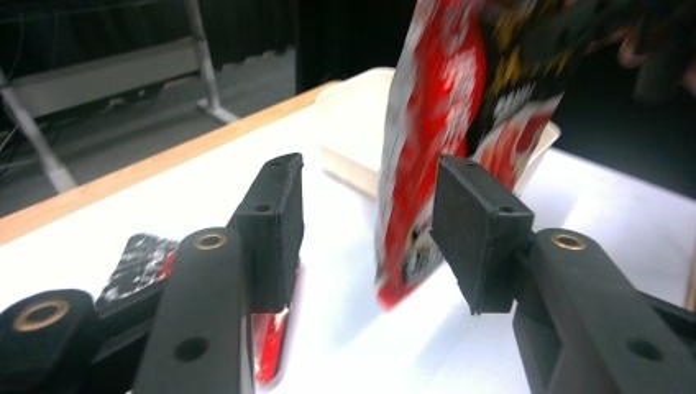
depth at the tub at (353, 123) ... 0.462 meters.
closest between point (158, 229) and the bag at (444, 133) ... The bag at (444, 133).
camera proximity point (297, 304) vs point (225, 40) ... Point (297, 304).
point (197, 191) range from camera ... 0.412 meters.
